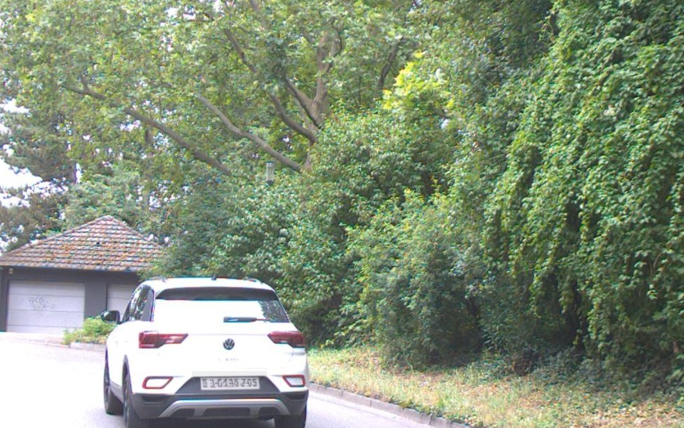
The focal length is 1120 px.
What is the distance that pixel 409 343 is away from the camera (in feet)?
54.0

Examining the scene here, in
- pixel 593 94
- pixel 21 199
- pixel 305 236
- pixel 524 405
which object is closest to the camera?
pixel 593 94

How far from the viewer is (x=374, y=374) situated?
15.5 metres

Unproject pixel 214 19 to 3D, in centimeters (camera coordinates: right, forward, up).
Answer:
(-256, 2288, 370)

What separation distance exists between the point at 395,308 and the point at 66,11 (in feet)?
32.0

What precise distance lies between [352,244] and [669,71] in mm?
9638

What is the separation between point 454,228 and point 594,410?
343 centimetres

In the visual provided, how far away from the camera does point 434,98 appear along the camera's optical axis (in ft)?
59.9

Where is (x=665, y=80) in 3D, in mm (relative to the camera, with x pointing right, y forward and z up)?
(2970, 10235, 1162)

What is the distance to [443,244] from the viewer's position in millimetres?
15345

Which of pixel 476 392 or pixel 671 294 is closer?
pixel 671 294

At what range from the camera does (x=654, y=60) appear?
1037 cm

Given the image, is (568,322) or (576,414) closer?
(576,414)

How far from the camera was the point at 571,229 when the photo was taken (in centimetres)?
1156

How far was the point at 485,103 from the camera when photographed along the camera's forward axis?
14.0m

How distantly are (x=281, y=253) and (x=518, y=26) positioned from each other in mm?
8748

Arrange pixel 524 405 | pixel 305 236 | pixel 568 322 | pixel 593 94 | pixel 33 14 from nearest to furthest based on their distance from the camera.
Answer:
pixel 593 94 < pixel 524 405 < pixel 568 322 < pixel 305 236 < pixel 33 14

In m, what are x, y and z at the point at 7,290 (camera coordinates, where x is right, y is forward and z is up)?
(-11.24, 38.19, -2.47)

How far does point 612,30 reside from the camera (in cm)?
1108

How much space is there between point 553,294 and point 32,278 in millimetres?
27530

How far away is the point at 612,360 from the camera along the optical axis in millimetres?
11651

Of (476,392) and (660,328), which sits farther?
(476,392)

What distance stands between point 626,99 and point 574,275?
189cm
